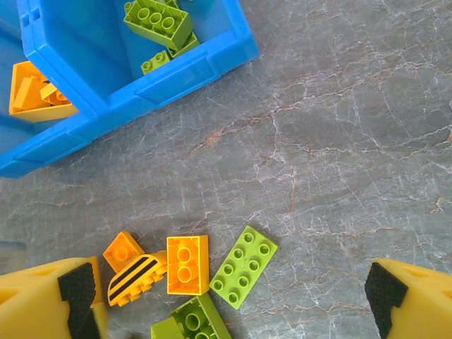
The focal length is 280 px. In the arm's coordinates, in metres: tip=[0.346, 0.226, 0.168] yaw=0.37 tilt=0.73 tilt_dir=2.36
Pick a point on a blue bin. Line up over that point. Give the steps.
Blue bin: at (79, 42)
Spot straight below the gripper: (291, 242)
Offset right in the image ~ -0.164 m
Offset up in the image ~ 0.172 m
Image right, in the arm's axes = (cos(yaw), sin(yaw)) = (cos(0.37), sin(0.37)) = (0.932, 0.362)
Image up, in the arm's axes = (-sin(yaw), cos(yaw)) = (-0.362, 0.932)
Move = offset right * image right + offset up * image up = -0.164 * (0.932, 0.362) + 0.172 * (-0.362, 0.932) = (-0.215, 0.101) m
New position = tip + move = (0.346, 0.226) + (-0.215, 0.101) = (0.131, 0.327) m
Length of the move = sqrt((-0.215)**2 + 0.101**2) = 0.238 m
Lined up already (within 0.02 m)? 0.238 >= 0.02, so no
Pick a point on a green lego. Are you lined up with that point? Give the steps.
Green lego: at (239, 272)
Spot straight below the gripper: (291, 242)
Offset right in the image ~ -0.043 m
Offset up in the image ~ -0.024 m
Image right, in the arm's axes = (cos(yaw), sin(yaw)) = (cos(0.37), sin(0.37)) = (0.932, 0.362)
Image up, in the arm's axes = (-sin(yaw), cos(yaw)) = (-0.362, 0.932)
Move = offset right * image right + offset up * image up = -0.043 * (0.932, 0.362) + (-0.024) * (-0.362, 0.932) = (-0.031, -0.038) m
New position = tip + move = (0.346, 0.226) + (-0.031, -0.038) = (0.315, 0.188) m
Length of the move = sqrt((-0.031)**2 + (-0.038)**2) = 0.049 m
Lined up (within 0.02 m)? 0.049 >= 0.02, so no
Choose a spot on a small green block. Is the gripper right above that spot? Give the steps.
Small green block: at (164, 56)
Spot straight below the gripper: (291, 242)
Offset right in the image ~ -0.114 m
Offset up in the image ~ 0.182 m
Image right, in the arm's axes = (cos(yaw), sin(yaw)) = (cos(0.37), sin(0.37)) = (0.932, 0.362)
Image up, in the arm's axes = (-sin(yaw), cos(yaw)) = (-0.362, 0.932)
Move = offset right * image right + offset up * image up = -0.114 * (0.932, 0.362) + 0.182 * (-0.362, 0.932) = (-0.172, 0.128) m
New position = tip + move = (0.346, 0.226) + (-0.172, 0.128) = (0.174, 0.354) m
Length of the move = sqrt((-0.172)**2 + 0.128**2) = 0.214 m
Lined up (within 0.02 m)? 0.214 >= 0.02, so no
